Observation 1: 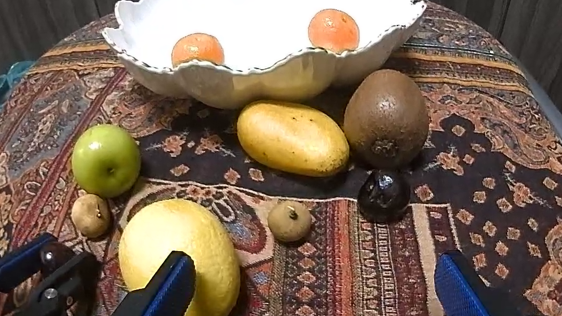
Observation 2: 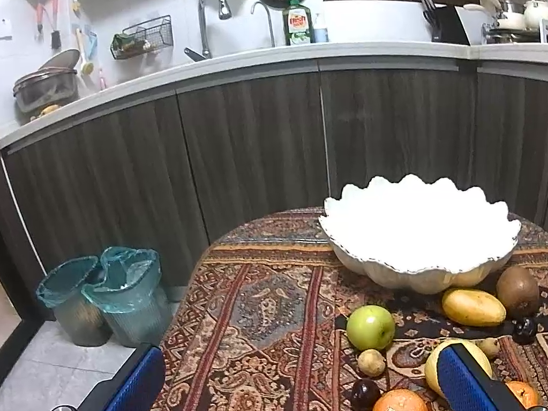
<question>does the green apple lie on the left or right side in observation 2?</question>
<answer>right</answer>
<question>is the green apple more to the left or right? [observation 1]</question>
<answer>left</answer>
